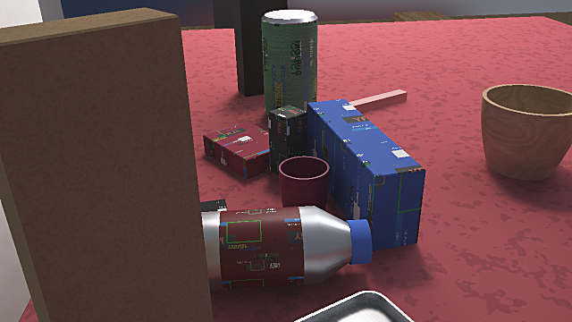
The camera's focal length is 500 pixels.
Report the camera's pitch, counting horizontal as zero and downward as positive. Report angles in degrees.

26

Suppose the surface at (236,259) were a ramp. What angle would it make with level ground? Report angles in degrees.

69

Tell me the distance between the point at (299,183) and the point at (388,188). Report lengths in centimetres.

7.4

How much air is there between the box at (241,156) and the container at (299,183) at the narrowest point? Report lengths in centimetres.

5.7

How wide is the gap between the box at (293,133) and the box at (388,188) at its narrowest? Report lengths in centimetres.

0.6

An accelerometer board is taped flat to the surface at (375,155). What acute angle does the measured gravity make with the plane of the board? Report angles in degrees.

90

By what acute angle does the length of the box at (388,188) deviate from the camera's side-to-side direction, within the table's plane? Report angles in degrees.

75

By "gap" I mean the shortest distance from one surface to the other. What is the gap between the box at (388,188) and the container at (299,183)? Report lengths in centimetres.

0.9

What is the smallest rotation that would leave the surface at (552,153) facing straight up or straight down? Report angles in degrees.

77

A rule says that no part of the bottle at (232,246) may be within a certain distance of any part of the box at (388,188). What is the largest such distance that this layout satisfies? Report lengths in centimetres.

1.1

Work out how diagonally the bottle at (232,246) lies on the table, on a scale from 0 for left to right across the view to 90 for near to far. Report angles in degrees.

4

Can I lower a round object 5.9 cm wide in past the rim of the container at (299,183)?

No

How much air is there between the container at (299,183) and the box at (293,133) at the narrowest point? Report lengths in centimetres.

3.3

